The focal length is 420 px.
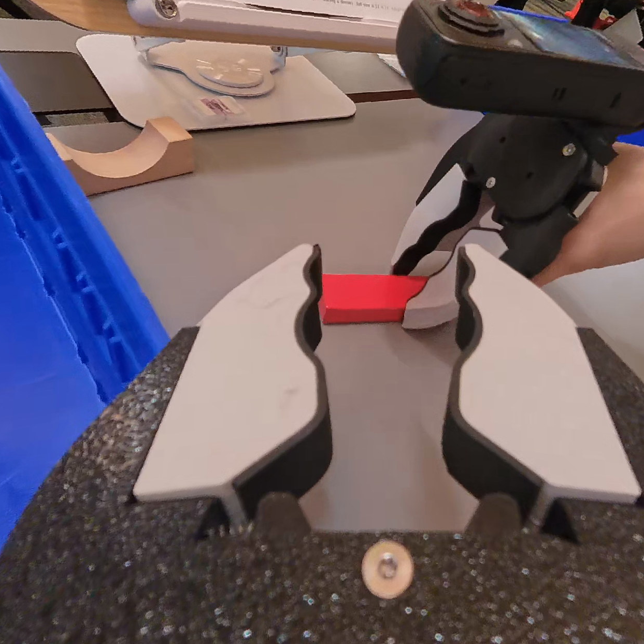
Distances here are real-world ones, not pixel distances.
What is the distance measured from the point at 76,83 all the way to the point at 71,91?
0.015 m

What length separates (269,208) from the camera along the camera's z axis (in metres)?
0.315

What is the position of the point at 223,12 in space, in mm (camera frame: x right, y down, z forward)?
(-58, -189, 250)

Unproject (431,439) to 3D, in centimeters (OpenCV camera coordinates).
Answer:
(6.2, 6.3, 22.6)

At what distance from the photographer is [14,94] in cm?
17.7

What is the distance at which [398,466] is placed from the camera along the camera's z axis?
215 mm

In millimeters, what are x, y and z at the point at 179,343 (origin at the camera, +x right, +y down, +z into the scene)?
(-29, 4, 94)

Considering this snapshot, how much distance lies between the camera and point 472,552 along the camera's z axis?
5.1cm

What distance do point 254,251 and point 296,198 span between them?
0.069 metres

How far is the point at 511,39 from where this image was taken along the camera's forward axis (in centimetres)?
12.7

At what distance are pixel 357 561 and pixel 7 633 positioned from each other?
0.131ft

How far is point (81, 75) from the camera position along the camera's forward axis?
371mm

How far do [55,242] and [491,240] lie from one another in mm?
193

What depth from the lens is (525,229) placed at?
18.5cm

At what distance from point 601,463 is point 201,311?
8.76 inches

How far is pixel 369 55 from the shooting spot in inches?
21.37

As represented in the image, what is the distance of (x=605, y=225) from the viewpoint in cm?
17.9

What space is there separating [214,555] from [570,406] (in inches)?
2.32
